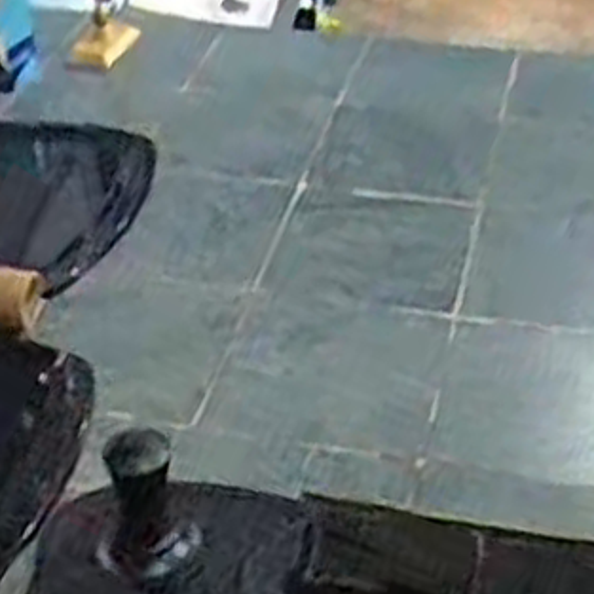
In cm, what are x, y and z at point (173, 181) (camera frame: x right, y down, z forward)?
(-10.5, -9.8, 107.9)

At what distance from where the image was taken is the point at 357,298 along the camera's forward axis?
0.943m

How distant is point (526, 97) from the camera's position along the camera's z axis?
118.7cm

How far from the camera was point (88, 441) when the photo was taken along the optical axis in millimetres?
858

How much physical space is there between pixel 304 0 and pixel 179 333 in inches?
53.81

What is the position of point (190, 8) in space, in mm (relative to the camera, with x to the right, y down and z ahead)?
(-177, -481, 2128)

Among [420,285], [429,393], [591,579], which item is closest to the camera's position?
[591,579]

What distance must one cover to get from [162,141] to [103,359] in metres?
0.314

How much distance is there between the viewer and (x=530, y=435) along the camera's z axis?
81.6 centimetres

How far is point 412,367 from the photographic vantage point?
0.870 m

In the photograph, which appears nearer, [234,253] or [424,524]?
[424,524]

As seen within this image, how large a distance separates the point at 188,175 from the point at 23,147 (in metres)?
0.158

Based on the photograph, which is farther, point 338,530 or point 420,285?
point 420,285

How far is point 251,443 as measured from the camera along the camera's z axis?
32.12 inches

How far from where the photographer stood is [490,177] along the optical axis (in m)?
1.188

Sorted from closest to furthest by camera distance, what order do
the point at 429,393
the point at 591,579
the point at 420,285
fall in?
the point at 591,579
the point at 429,393
the point at 420,285

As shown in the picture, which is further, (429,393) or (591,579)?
(429,393)

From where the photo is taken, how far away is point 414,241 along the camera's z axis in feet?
3.293

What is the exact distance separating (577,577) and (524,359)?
0.159 m

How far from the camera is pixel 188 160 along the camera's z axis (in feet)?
3.574

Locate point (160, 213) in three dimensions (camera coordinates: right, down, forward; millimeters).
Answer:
(-112, -68, 1039)

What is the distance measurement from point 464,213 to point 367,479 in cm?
32.2

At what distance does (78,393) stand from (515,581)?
31.8 cm
